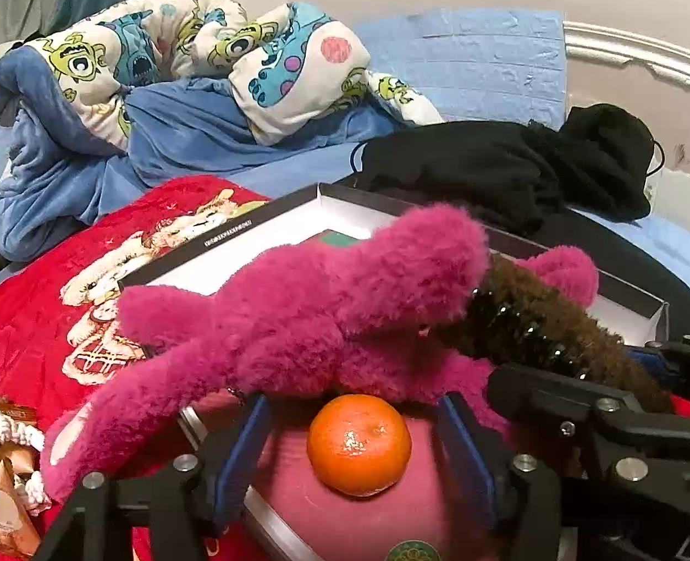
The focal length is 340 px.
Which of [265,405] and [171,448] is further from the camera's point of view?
[171,448]

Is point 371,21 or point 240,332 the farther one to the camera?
point 371,21

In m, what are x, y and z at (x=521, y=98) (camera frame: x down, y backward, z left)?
(-0.440, -0.633, -0.410)

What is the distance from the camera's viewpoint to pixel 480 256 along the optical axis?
0.09 m

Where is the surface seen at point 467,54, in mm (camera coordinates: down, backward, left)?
(-585, -677, -305)

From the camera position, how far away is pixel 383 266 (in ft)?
0.31

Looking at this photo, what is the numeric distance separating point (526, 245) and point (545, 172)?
218 millimetres

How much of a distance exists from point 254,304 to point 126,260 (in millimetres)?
342

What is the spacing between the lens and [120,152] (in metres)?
0.61

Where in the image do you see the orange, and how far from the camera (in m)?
[358, 444], 0.103 m

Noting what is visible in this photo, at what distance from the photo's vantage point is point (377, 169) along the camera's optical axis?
438 mm

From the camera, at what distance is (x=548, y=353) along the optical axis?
0.09 meters

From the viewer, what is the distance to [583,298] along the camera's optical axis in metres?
0.15

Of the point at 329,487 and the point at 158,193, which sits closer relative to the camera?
the point at 329,487

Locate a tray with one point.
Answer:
(265, 523)

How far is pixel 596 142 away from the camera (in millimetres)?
402

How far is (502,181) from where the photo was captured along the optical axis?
11.44 inches

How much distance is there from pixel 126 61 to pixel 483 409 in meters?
0.99

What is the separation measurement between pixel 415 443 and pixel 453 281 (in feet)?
0.25
